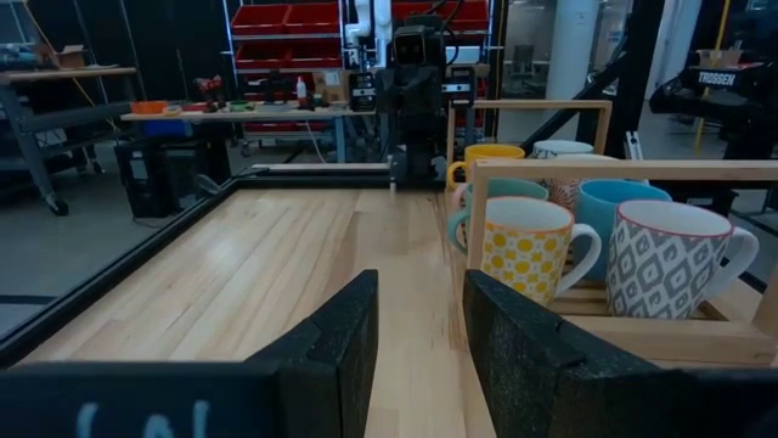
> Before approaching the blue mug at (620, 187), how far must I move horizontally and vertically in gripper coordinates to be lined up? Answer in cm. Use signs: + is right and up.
+25.5, -6.2
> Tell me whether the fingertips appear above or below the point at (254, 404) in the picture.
above
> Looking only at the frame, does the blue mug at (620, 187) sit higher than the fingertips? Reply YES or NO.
YES
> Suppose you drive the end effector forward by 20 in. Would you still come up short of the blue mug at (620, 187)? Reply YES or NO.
NO
